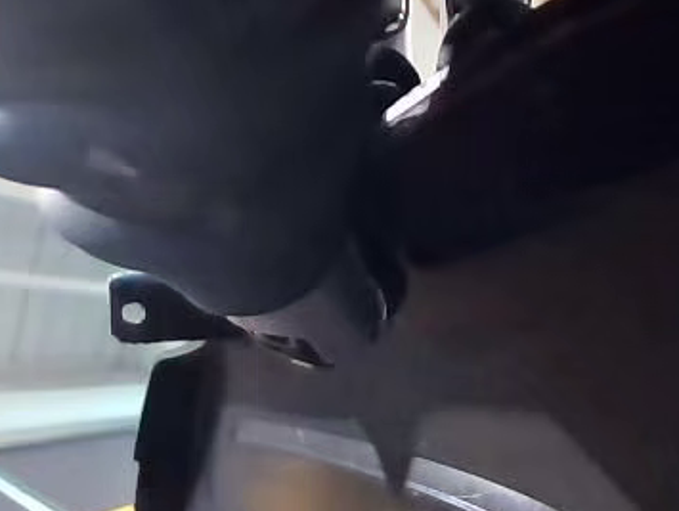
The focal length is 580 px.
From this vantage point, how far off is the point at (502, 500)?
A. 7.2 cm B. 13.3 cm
B
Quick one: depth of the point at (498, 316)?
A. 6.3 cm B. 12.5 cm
B
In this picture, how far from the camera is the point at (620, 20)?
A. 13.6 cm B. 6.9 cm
B
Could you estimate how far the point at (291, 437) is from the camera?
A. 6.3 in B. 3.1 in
A
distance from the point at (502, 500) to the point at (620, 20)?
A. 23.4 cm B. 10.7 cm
B
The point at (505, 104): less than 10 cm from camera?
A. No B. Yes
B
